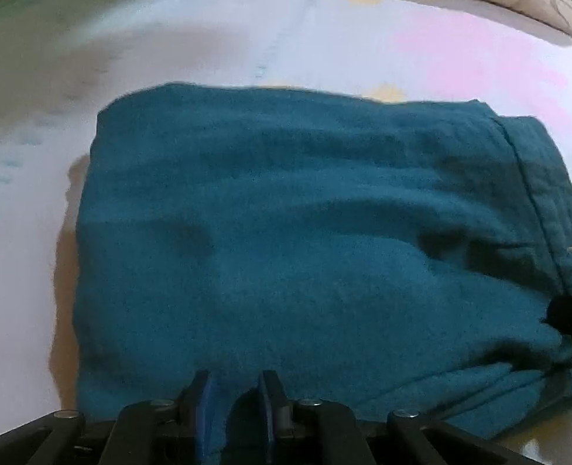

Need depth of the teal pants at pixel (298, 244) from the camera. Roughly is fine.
7 inches
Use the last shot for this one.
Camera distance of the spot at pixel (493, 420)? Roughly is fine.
6 inches
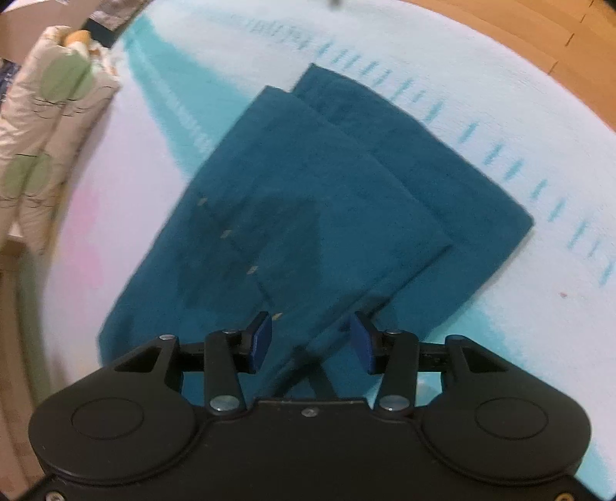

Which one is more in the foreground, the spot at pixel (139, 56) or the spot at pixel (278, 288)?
the spot at pixel (278, 288)
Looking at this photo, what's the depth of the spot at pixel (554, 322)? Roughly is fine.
5 inches
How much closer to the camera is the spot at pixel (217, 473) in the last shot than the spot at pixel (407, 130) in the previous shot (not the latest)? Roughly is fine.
7 inches
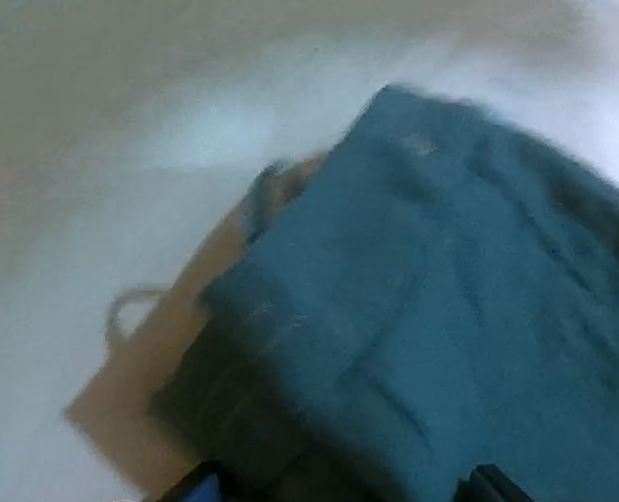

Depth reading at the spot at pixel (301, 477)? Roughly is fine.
5 inches
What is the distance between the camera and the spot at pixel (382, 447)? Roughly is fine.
5 inches
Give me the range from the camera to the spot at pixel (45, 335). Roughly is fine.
8 inches
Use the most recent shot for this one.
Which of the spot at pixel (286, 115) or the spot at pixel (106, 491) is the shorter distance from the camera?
the spot at pixel (106, 491)
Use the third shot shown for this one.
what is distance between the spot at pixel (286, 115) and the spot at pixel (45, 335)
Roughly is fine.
6 inches
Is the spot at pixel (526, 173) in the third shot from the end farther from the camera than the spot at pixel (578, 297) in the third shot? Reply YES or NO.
YES
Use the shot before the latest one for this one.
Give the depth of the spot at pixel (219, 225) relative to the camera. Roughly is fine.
9 inches
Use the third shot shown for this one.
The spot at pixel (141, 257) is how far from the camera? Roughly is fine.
9 inches
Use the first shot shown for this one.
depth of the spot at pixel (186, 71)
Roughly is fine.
15 inches
